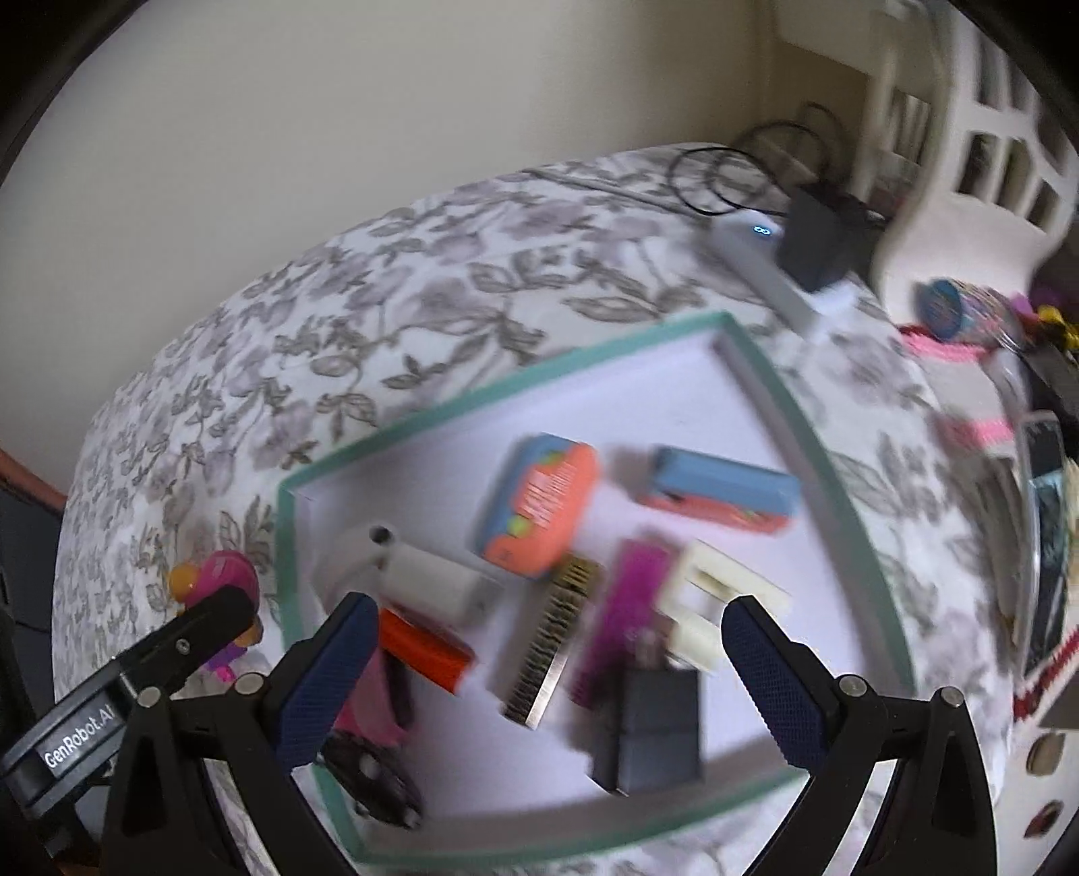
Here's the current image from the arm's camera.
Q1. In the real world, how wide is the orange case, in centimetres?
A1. around 4.7 cm

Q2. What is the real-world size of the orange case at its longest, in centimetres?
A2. around 6.9 cm

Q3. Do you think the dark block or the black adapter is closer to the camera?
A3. the dark block

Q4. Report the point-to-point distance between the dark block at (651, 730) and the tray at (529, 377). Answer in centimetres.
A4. around 18.1 cm

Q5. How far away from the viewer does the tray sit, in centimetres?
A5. around 22.2 cm

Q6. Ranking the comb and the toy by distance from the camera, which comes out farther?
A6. the comb

